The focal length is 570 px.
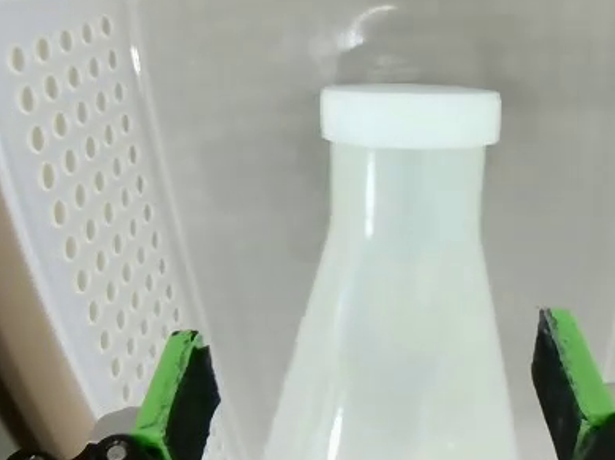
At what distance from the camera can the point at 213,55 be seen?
19.3 cm

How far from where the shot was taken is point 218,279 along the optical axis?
0.239 metres

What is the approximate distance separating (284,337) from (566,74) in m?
0.158

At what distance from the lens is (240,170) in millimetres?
212

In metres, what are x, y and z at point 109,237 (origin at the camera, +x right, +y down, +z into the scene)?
(-0.068, 0.003, 0.188)

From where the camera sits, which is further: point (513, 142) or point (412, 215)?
point (513, 142)

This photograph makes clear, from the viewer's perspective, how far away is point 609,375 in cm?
23.1

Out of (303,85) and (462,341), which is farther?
(303,85)

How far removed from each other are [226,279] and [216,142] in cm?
6.1

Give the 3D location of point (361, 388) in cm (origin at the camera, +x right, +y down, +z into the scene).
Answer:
(1.5, 4.7, 16.4)

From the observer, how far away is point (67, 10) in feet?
0.509

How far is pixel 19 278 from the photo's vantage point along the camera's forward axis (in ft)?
0.861

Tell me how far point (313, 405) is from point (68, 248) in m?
0.089

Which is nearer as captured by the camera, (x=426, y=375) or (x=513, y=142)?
(x=426, y=375)

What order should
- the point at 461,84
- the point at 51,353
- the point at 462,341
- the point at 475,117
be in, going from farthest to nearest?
the point at 51,353 > the point at 461,84 > the point at 462,341 > the point at 475,117

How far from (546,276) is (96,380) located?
17.1 cm

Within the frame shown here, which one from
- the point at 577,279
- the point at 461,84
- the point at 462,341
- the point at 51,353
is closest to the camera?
the point at 462,341

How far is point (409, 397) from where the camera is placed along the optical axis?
0.533 ft

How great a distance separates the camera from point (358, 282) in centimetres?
15.8

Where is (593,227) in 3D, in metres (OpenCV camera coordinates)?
(0.109, 0.000, 0.200)

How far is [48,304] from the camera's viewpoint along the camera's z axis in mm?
162
